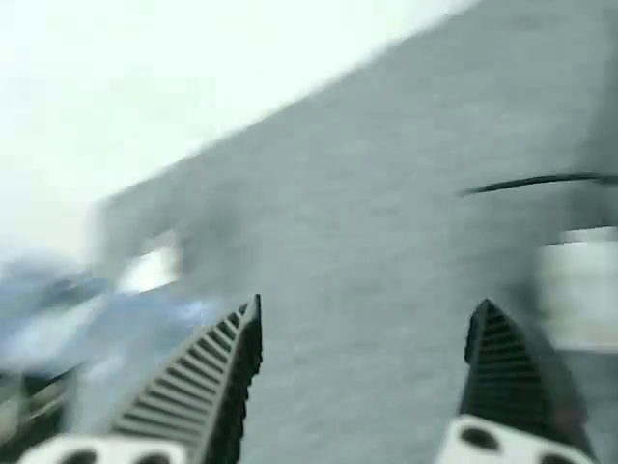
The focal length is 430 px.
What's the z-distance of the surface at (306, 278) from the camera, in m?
0.308
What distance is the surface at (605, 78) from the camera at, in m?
0.247
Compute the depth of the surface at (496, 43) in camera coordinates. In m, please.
0.296
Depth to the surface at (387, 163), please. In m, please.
0.307
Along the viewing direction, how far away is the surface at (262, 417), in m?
0.286
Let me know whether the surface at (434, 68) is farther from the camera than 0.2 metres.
yes
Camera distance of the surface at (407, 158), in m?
0.300
